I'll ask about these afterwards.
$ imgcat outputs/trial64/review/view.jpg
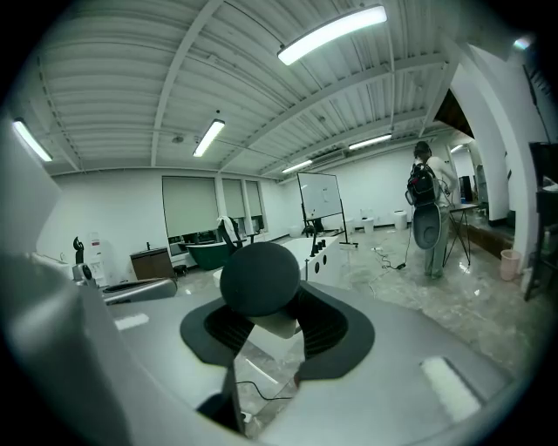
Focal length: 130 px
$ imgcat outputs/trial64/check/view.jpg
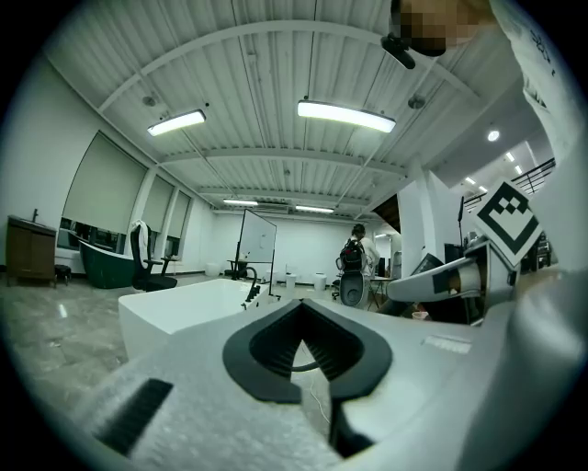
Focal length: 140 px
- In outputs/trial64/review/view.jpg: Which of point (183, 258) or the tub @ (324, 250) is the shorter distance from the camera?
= tub @ (324, 250)
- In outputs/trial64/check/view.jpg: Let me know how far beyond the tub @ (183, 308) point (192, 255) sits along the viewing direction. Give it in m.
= 3.16
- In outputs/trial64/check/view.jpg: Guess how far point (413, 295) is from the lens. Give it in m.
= 0.11
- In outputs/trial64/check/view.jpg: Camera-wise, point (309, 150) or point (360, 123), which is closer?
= point (360, 123)
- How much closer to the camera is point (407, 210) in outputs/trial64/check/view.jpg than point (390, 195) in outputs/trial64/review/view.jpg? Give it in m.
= 0.96
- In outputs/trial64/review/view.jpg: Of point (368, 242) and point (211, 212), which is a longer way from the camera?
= point (211, 212)
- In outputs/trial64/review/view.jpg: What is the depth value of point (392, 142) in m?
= 3.09
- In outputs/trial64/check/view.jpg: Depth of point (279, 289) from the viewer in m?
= 4.12
